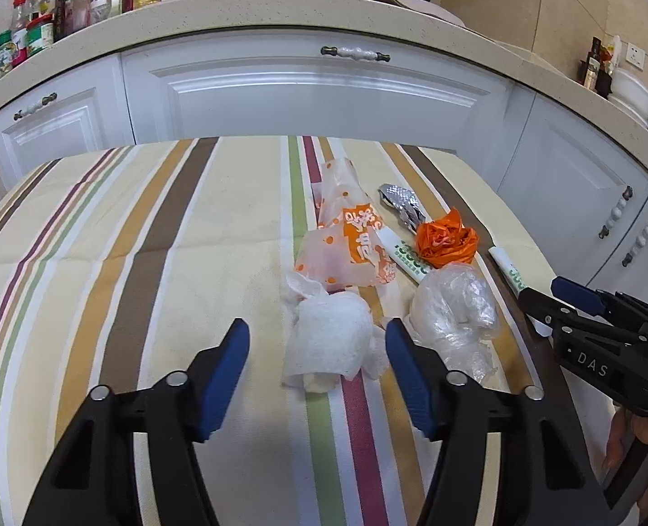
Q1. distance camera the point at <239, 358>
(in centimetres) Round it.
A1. ~10cm

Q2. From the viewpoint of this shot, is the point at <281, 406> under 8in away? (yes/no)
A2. Yes

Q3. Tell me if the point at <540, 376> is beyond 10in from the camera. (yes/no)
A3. No

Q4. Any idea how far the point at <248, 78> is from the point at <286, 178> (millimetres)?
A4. ~247mm

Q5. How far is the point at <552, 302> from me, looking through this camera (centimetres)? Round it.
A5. ~14cm

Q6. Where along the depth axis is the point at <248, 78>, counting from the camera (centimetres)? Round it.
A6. ~37cm

